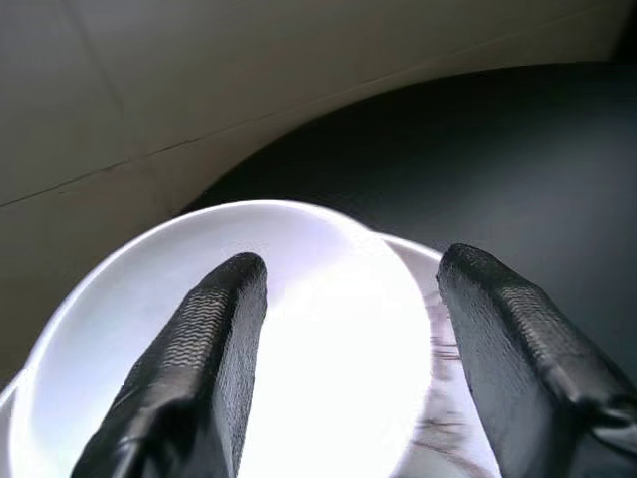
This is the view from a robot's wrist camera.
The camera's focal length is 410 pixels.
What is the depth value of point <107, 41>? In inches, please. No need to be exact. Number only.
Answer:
10
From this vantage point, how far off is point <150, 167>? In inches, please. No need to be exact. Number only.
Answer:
13
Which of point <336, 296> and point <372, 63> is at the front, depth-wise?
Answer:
point <336, 296>
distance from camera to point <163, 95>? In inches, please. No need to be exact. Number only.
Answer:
12
